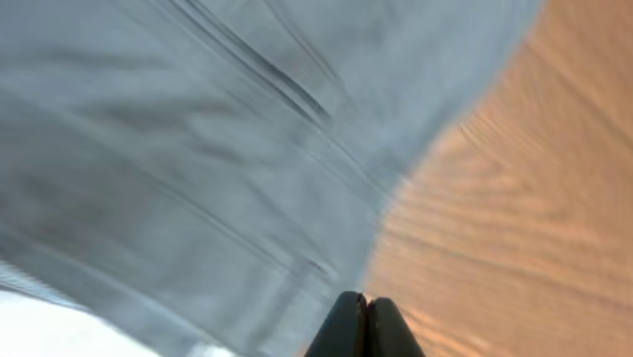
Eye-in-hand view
The point at [108, 321] lies at roughly 0.203 m from the camera.
The camera is separated from the point at [212, 290] by 0.201 m.
The camera is separated from the point at [228, 269] by 0.201 m.
From the lens, the point at [452, 113] is about 0.234 m away.
The point at [518, 73] appears at a camera distance of 0.332 m.
